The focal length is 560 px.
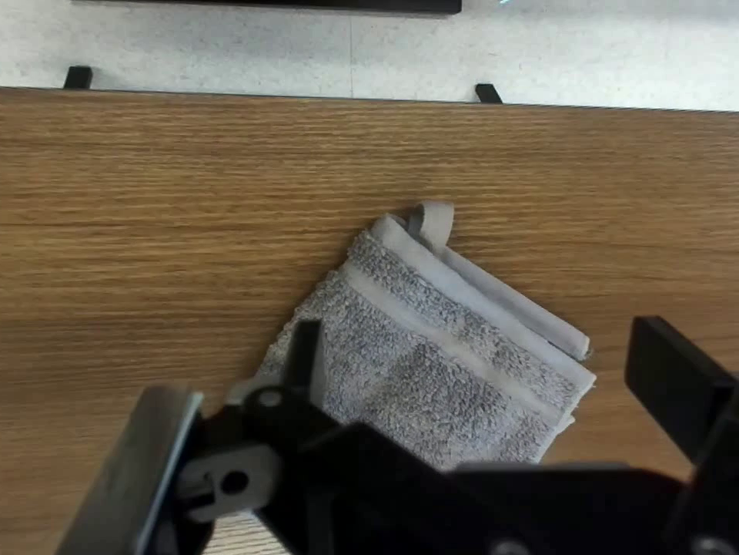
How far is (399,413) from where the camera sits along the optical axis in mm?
315

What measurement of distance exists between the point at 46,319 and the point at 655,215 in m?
0.330

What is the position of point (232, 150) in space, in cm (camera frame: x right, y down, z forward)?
(-6.5, -6.0, 27.1)

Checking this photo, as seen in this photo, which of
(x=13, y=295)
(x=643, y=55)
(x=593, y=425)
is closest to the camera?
(x=13, y=295)

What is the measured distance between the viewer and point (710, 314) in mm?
353

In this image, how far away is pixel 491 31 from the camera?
1.003 metres

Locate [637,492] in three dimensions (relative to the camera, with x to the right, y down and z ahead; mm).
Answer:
(41, 33, 86)

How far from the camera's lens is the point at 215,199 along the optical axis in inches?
10.83

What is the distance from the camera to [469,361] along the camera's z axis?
1.038ft

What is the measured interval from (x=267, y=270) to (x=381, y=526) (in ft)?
0.722

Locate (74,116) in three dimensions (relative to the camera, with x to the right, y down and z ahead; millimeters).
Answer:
(-130, -71, 253)

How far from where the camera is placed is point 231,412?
11.7cm

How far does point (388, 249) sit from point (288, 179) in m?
0.060

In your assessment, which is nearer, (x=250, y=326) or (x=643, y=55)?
(x=250, y=326)

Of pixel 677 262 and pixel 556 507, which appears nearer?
pixel 556 507

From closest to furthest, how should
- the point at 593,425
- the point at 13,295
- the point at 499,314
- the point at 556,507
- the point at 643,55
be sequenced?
the point at 556,507 → the point at 13,295 → the point at 499,314 → the point at 593,425 → the point at 643,55

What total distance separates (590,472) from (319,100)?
22.5 centimetres

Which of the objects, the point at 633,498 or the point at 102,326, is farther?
the point at 102,326

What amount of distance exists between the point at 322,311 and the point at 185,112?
0.115 metres

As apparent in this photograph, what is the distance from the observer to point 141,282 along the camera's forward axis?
0.912ft

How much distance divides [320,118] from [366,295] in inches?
3.57

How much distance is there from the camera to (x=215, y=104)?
265mm

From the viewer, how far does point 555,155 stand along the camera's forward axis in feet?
1.000
